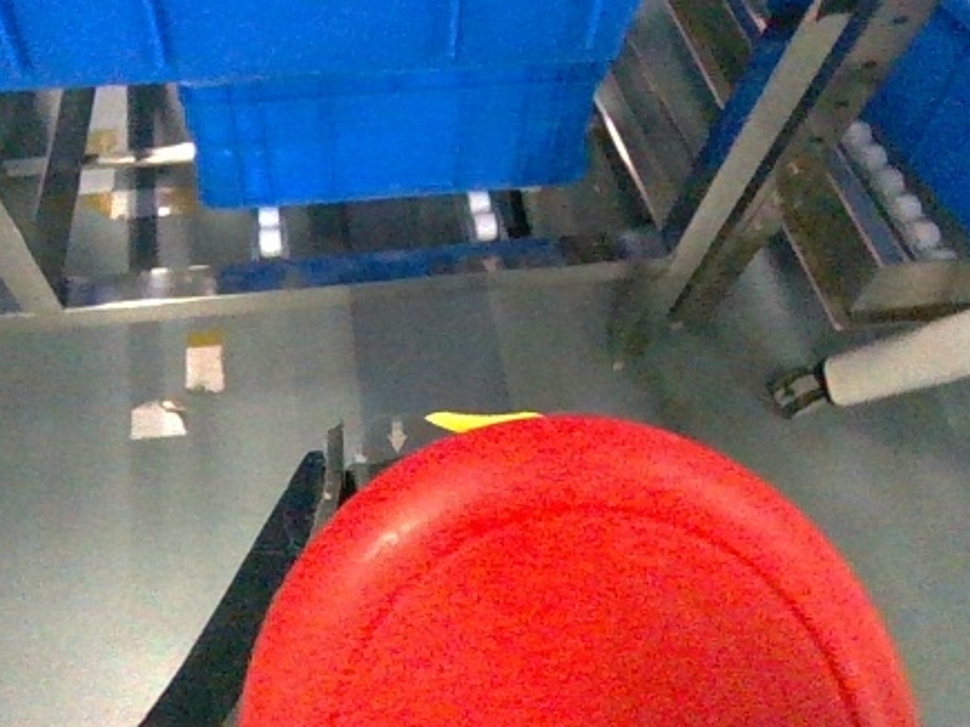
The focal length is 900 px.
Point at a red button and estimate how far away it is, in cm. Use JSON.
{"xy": [583, 627], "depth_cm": 6.1}
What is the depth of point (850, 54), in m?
0.75
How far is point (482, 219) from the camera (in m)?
0.94
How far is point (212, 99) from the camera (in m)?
0.83
